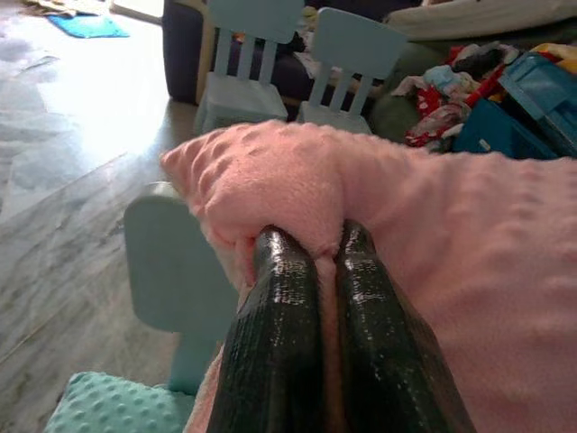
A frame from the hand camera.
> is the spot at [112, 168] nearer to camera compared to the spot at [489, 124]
no
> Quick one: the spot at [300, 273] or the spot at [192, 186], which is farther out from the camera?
the spot at [192, 186]
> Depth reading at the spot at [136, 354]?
0.869 metres
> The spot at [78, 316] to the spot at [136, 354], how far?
0.178 metres
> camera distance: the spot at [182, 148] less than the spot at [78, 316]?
yes
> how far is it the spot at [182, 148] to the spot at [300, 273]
0.137 metres
